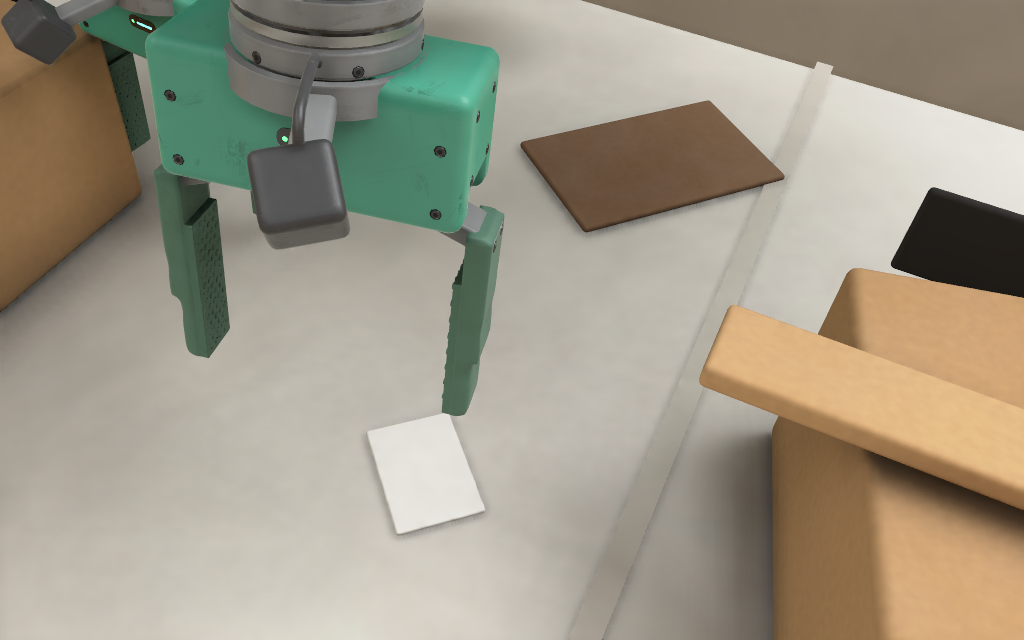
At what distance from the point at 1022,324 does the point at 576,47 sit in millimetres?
506

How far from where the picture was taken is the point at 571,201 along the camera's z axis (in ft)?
2.236

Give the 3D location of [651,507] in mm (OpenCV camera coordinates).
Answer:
(77, 104, 514)

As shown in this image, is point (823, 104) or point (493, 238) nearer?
point (493, 238)

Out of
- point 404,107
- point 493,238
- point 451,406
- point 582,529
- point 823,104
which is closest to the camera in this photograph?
point 404,107

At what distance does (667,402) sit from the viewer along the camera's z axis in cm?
56.8

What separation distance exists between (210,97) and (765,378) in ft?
0.770

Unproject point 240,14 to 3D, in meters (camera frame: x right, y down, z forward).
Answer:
(-0.084, -0.095, 0.288)

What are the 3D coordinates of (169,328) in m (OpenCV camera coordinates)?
(-0.213, 0.005, 0.577)

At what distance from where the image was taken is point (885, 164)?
2.471 ft

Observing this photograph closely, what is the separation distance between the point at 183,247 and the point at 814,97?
2.015 ft

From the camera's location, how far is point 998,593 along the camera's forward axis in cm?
34.0

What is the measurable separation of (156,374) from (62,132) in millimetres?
160

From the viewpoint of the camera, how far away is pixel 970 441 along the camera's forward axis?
1.189 ft

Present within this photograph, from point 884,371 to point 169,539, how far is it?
0.359m

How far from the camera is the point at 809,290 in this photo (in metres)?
0.645

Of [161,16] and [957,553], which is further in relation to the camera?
[161,16]

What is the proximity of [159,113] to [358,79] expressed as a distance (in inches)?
2.96

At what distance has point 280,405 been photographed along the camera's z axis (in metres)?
0.544

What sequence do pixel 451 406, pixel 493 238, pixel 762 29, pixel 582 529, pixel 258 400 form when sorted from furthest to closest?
1. pixel 762 29
2. pixel 258 400
3. pixel 582 529
4. pixel 451 406
5. pixel 493 238

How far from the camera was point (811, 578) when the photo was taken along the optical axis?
0.420 meters

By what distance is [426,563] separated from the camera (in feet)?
1.585

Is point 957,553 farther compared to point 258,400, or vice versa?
point 258,400
